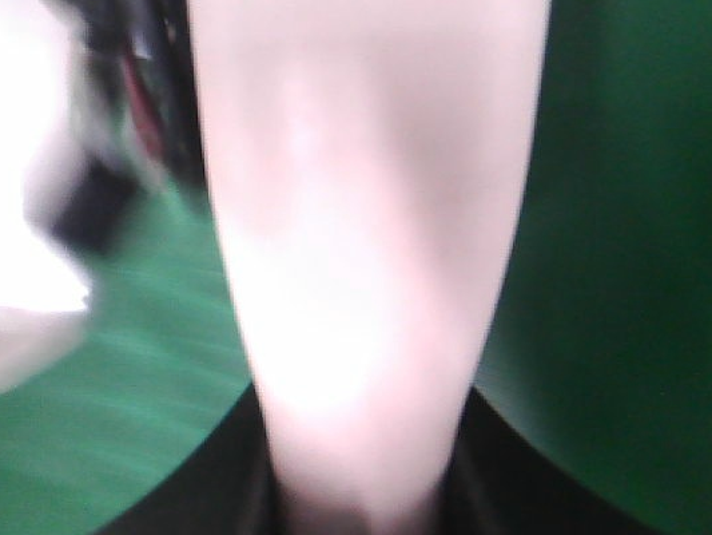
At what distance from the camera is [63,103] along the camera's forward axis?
14.0 cm

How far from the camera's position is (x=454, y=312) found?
0.287ft

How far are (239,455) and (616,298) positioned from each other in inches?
4.13

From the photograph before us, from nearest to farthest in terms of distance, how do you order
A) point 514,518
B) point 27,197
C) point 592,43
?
point 514,518, point 592,43, point 27,197

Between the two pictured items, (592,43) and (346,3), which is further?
(592,43)

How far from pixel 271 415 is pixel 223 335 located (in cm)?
6.8

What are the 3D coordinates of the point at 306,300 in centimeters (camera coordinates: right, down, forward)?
(-0.6, 0.4, 8.6)

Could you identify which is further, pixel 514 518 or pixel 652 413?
pixel 652 413

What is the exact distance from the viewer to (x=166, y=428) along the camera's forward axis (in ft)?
0.60

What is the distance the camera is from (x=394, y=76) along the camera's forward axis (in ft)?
0.25

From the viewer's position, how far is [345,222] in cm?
8.3

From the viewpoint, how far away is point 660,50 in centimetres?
13.0

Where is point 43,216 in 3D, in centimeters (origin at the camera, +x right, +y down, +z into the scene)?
(-7.2, -1.2, 15.3)

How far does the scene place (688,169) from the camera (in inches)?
5.52

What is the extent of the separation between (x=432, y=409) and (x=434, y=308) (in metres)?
0.02

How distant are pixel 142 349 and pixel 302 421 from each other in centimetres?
9.4

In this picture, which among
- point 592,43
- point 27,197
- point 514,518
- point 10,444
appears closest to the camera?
point 514,518

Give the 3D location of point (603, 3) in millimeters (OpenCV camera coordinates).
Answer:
(48, -51, 127)

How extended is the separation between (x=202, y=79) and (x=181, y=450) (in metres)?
0.13

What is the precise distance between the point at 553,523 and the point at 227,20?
66 mm

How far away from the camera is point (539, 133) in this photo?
139mm

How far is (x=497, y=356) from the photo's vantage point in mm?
164

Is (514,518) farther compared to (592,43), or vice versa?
(592,43)
